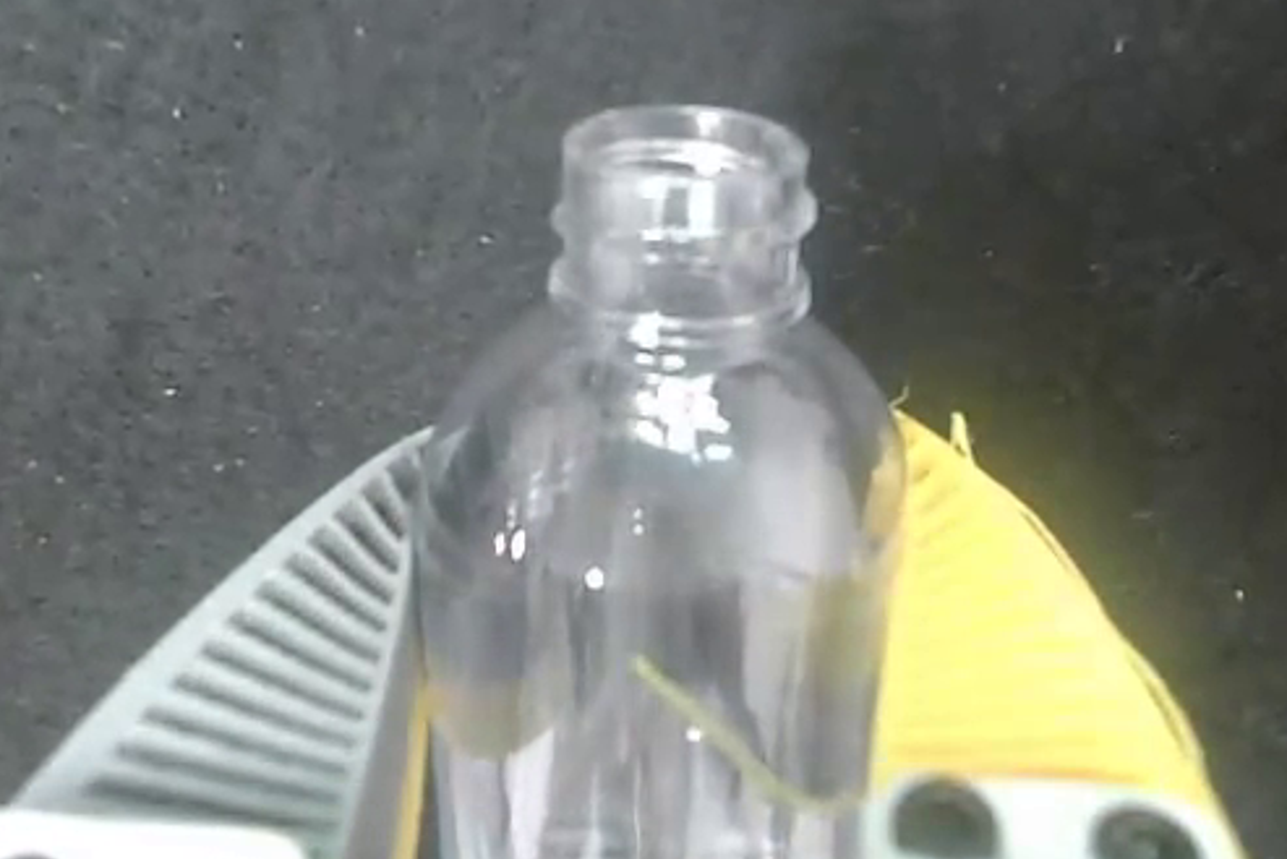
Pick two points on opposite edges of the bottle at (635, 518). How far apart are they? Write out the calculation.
True size ≈ 4.3 cm
Opposite edges: (418, 518), (896, 518)
Apparent size = 896 - 418 = 478 px
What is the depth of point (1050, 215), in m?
0.135
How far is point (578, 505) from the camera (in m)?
0.099
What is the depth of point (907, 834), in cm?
7.6
